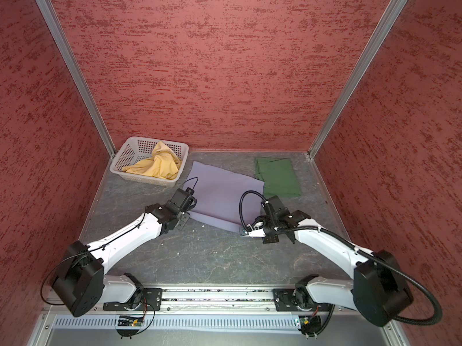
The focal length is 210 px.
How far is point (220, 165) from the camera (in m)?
1.19
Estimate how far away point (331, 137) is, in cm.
112.1
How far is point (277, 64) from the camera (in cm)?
88.7
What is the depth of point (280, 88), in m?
0.97
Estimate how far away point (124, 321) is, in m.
0.74
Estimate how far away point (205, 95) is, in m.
1.00
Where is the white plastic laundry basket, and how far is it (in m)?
(159, 162), 0.986 m
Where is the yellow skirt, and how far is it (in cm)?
(164, 163), 98.9 cm
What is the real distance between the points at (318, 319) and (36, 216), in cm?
102.9
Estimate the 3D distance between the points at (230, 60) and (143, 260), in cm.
89.8
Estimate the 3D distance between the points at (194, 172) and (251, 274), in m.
0.57
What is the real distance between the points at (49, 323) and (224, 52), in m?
1.18
